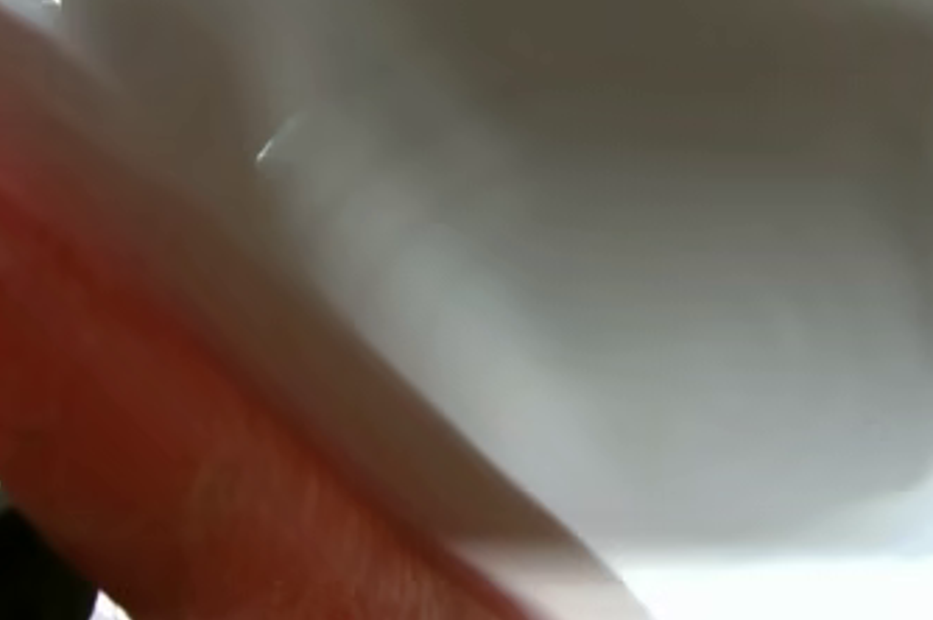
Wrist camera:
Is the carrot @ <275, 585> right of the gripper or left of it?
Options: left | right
left
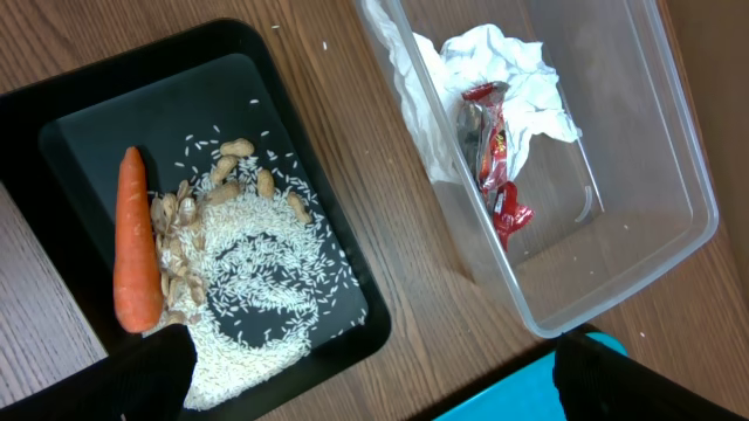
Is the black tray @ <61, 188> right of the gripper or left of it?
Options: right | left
left
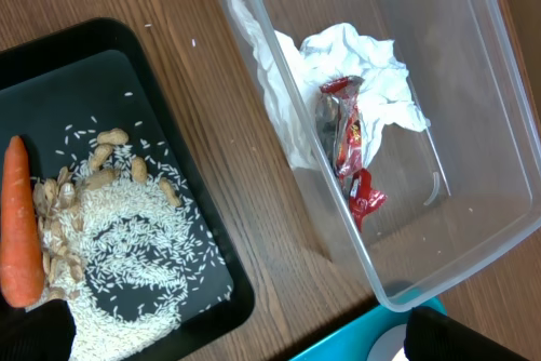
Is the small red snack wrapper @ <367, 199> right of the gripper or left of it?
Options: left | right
right
